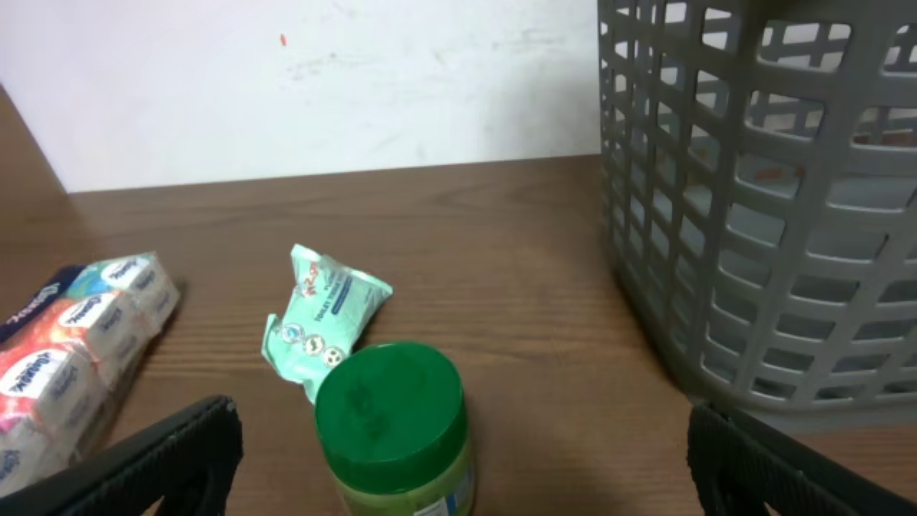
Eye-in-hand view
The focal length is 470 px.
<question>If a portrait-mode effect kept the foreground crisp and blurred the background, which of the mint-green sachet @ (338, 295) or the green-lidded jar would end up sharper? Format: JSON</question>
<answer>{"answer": "the green-lidded jar"}</answer>
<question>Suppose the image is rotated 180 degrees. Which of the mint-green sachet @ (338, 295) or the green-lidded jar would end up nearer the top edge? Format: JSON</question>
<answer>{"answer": "the green-lidded jar"}</answer>
